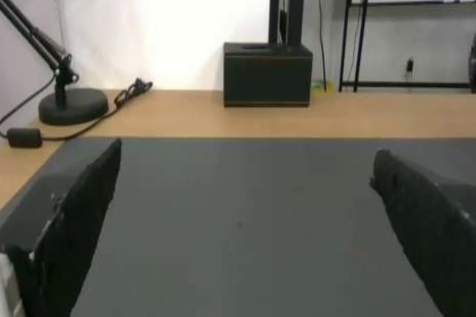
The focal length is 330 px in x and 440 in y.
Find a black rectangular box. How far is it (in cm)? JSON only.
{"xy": [265, 75], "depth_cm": 75.7}
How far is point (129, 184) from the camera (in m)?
0.507
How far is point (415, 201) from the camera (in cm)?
10.4
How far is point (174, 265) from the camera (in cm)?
37.3
